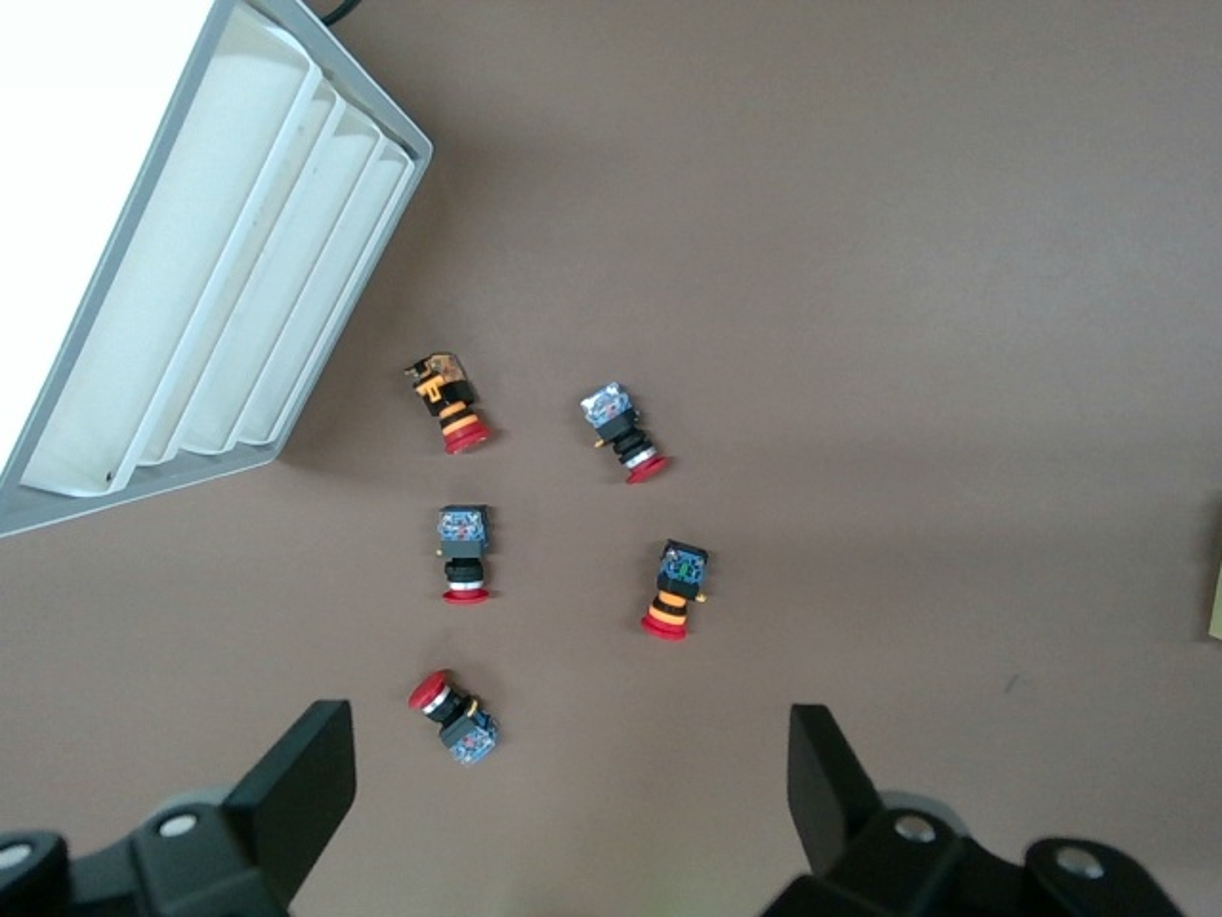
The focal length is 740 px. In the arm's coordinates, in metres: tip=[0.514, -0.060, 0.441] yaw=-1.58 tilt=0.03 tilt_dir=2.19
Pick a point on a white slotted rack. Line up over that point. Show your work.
White slotted rack: at (210, 287)
Going straight down, the gripper lands at: (618, 484)
Gap right in the picture ~ -0.210 m
Gap up in the picture ~ 0.137 m
Picture right, in the arm's axes = (cos(yaw), sin(yaw)) = (cos(-1.58), sin(-1.58)) = (-0.009, -1.000)
Picture up, in the arm's axes = (-sin(yaw), cos(yaw)) = (1.000, -0.009)
Move = gap right * picture right + gap up * picture up = -0.210 * (-0.009, -1.000) + 0.137 * (1.000, -0.009) = (0.139, 0.209) m
Target = tip + move = (0.514, -0.060) + (0.139, 0.209) = (0.653, 0.149) m
Distance to move = sqrt(0.139**2 + 0.209**2) = 0.251 m
Lined up before the move (within 0.02 m)? 0.251 >= 0.02, so no
